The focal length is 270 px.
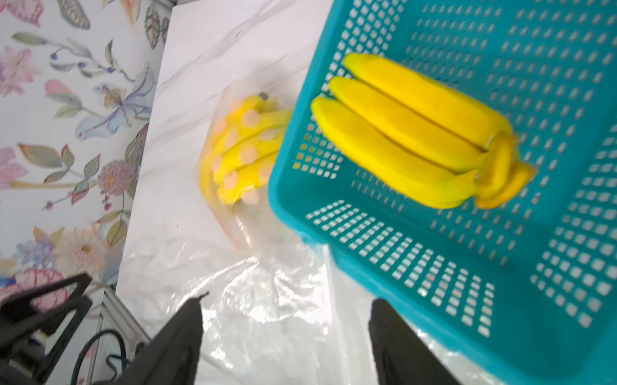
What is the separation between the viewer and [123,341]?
626 millimetres

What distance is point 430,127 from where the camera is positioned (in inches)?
9.55

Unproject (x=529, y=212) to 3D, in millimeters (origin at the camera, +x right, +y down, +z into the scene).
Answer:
(199, 15, 261)

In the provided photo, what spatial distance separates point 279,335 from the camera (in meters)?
0.40

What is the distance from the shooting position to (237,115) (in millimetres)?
366

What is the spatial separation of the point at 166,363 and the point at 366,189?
295mm

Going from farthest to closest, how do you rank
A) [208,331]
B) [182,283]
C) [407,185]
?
[182,283] → [208,331] → [407,185]

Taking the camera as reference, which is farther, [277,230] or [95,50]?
[95,50]

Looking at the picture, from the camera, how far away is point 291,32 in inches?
16.08

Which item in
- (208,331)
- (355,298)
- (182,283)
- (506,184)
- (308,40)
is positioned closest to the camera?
(506,184)

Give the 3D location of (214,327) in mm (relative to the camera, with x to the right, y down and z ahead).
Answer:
(-165, 218, 471)

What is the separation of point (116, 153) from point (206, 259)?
413 mm

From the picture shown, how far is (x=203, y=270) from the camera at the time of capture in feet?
1.62

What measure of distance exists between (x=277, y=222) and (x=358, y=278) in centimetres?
19.6

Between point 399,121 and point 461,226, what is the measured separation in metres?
0.12

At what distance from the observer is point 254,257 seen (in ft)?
1.41

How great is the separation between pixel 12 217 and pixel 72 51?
1.183ft

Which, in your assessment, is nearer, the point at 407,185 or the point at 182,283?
the point at 407,185

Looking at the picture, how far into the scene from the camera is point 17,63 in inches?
18.19

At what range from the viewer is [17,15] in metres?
0.44

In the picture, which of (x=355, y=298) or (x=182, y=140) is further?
(x=182, y=140)

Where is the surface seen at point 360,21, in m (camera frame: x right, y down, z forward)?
(0.054, -0.168, 0.271)

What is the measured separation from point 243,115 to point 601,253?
360 mm
